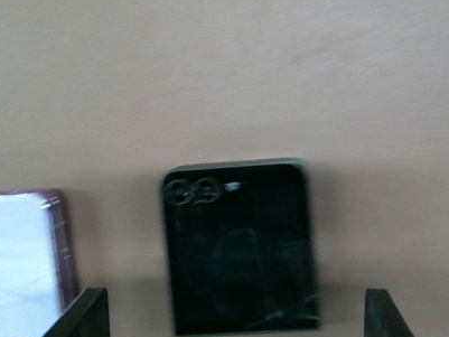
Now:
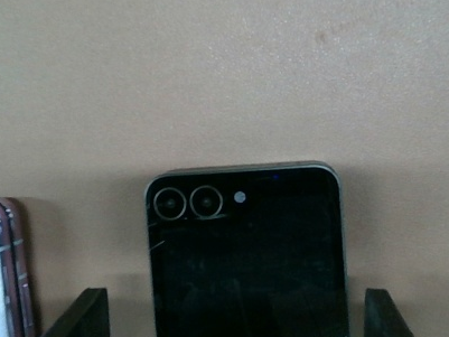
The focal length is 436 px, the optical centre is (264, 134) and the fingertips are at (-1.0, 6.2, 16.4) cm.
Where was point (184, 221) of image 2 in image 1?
[190, 205]
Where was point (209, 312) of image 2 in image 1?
[212, 276]
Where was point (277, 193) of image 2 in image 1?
[260, 183]
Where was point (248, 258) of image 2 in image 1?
[240, 233]
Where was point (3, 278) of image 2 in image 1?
[52, 250]
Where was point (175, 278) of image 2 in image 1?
[185, 249]
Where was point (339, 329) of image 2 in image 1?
[310, 287]
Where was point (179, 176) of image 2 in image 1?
[185, 171]
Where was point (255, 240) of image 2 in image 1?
[245, 219]
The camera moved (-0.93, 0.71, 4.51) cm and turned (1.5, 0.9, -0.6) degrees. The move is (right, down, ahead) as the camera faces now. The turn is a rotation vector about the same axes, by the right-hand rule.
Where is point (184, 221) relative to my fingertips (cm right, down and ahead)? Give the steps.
In image 1: (190, 205)
Lens distortion: small
Corrected for the turn = (190, 205) rotated by (-1.5, -0.9, 0.6) degrees = (182, 216)
Disparity in y = 216 - 221 = -5 px, too small to triangulate
Depth ~ 15.5 cm
Right of the camera = (x - centre x) * depth / focal length = (184 - 264) * 15.5 / 436 = -2.8 cm
Down from the camera = (y - centre y) * depth / focal length = (221 - 134) * 15.5 / 436 = 3.1 cm
From the fingertips = (right, down, depth) - fingertips = (-2.8, 3.1, 15.5) - (-1.0, 6.2, 16.4) = (-1.8, -3.1, -0.9) cm
Between the fingers? no
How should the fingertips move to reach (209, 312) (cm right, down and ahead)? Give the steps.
In image 1: (212, 276)
Lens distortion: small
Corrected for the turn = (212, 276) rotated by (-1.5, -0.9, 0.6) degrees = (203, 288)
Disparity in y = 288 - 312 = -24 px
Pixels from centre = 288 - 134 = 154 px
Depth = (focal length * move down - pixels from centre * move ahead) / disparity = (436 * 0.71 - 154 * 4.51) / (-24) = (309.56 - 694.54) / (-24) = -384.98 / (-24) = 16.0 cm
Right of the camera = (x - centre x) * depth / focal length = (209 - 264) * 16.0 / 436 = -2.0 cm
Down from the camera = (y - centre y) * depth / focal length = (312 - 134) * 16.0 / 436 = 6.5 cm
From the fingertips = (right, down, depth) - fingertips = (-2.0, 6.5, 16.0) - (-1.0, 6.2, 16.4) = (-1.0, 0.3, -0.4) cm
Between the fingers? yes
